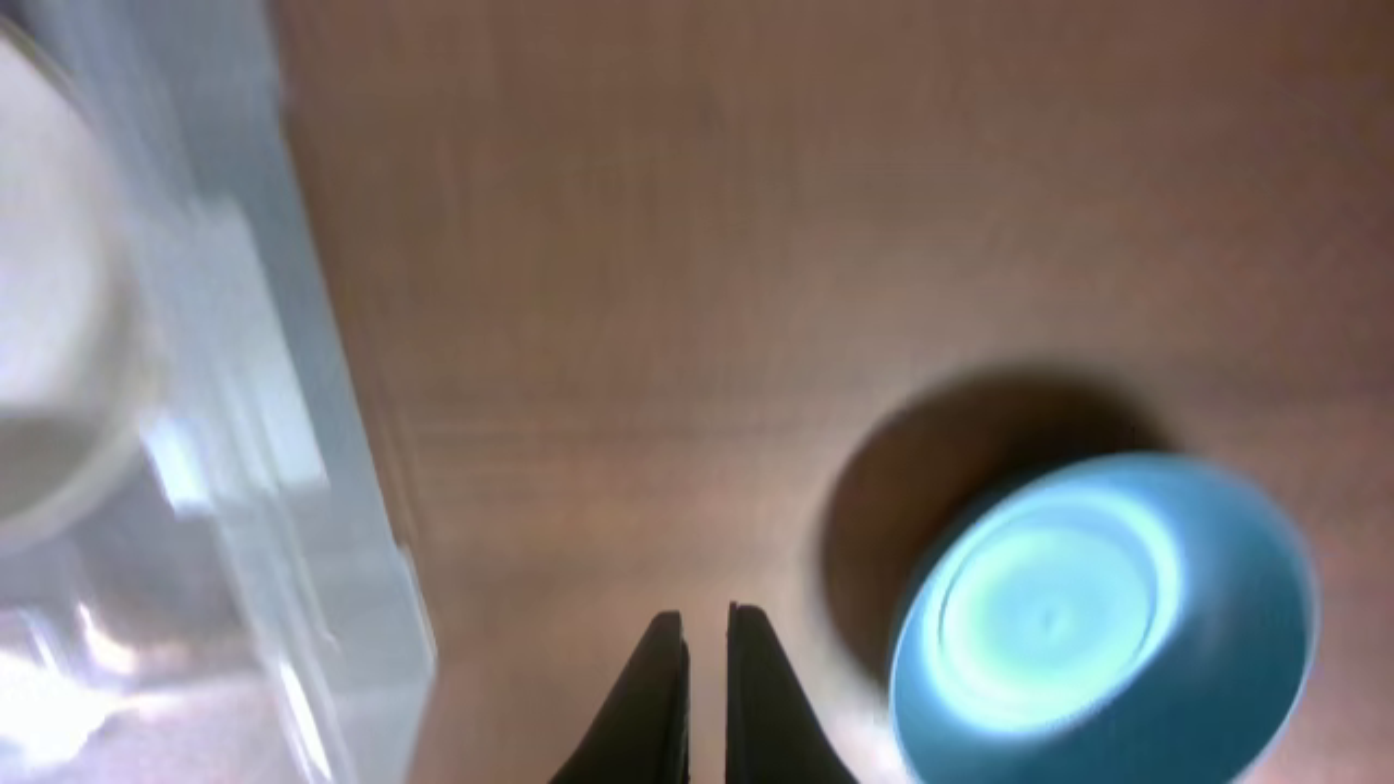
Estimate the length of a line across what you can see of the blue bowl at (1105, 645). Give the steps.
True size ≈ 19.9 cm
Edge pixels: (905, 618), (1316, 618)
Apparent size = 1316 - 905 = 411 px
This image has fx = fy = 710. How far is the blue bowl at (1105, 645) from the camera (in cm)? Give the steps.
Distance from the camera = focal length * true size / apparent size = 710 * 19.9 / 411 = 34.4 cm
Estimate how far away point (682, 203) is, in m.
0.311
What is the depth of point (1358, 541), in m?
0.373
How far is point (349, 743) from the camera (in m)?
0.350
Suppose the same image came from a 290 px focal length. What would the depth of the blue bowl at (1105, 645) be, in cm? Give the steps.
Distance from the camera = focal length * true size / apparent size = 290 * 19.9 / 411 = 14.0 cm
